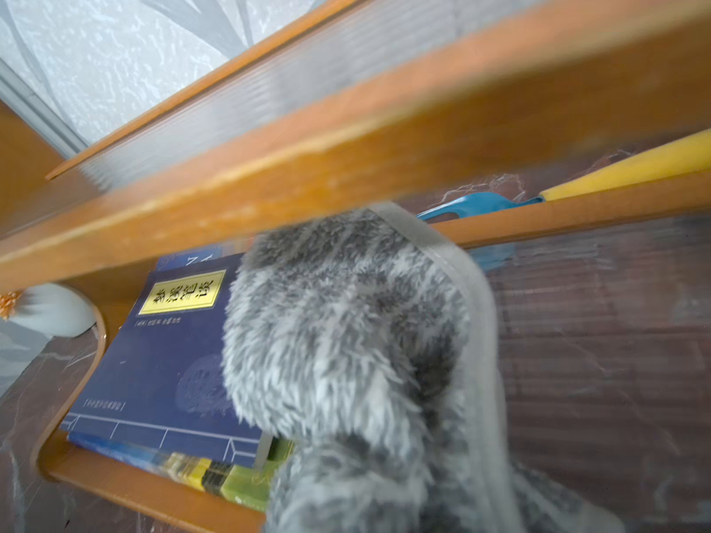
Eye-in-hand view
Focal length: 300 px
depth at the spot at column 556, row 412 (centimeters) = 13.9
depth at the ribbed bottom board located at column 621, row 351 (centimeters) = 14.5
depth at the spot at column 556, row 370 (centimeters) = 15.0
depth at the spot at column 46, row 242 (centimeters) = 5.8
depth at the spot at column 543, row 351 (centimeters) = 15.8
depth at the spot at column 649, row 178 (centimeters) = 17.1
